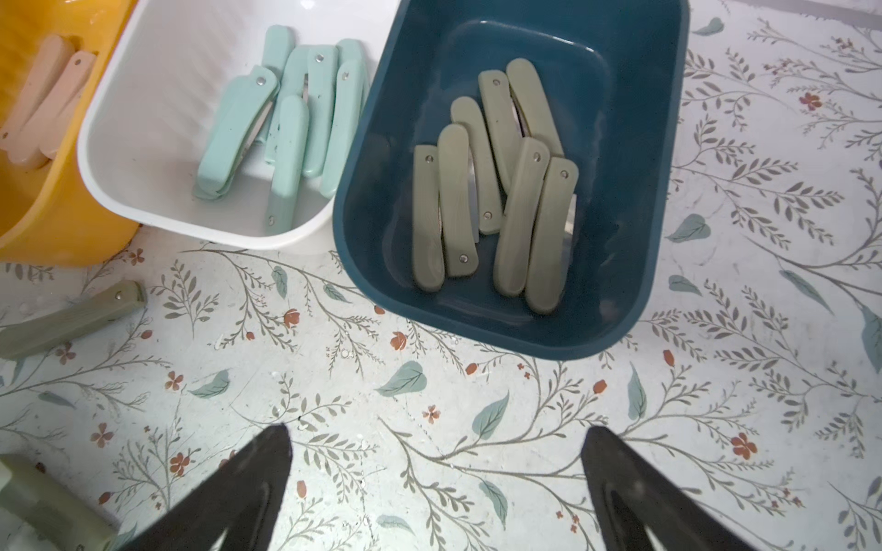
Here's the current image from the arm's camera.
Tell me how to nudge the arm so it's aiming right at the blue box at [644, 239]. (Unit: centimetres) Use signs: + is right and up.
(10.6, 3.0)
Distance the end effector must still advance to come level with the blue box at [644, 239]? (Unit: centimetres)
8.7
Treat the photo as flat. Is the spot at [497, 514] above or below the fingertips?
below
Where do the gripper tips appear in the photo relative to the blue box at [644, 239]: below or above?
below
